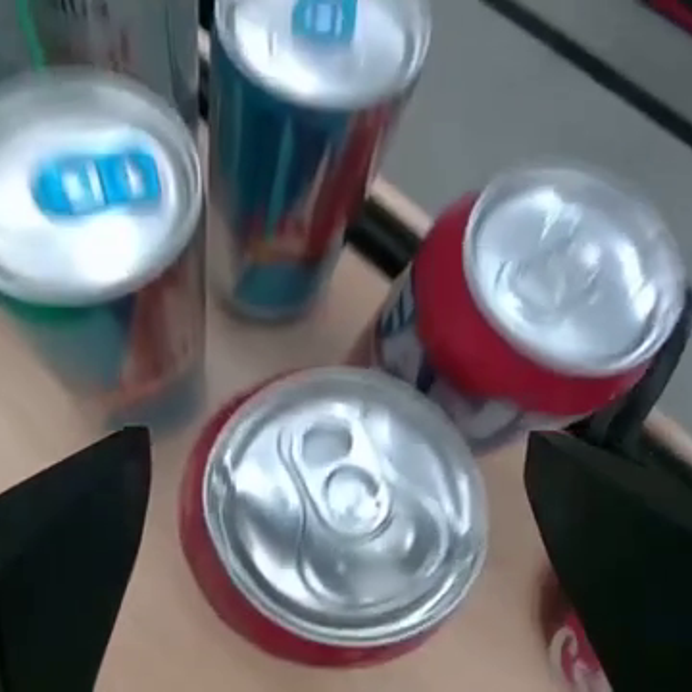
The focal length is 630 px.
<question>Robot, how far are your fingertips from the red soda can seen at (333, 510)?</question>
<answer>about 0.9 centimeters</answer>
